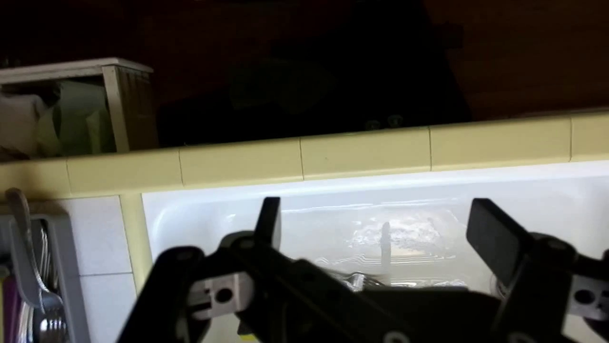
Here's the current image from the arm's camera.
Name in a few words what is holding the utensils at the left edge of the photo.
A gray container
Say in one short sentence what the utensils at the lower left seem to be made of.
They seem to be made of shiny metal.
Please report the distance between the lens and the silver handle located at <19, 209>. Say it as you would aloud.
forty-two centimetres
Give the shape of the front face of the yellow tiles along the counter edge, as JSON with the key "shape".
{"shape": "rectangle"}
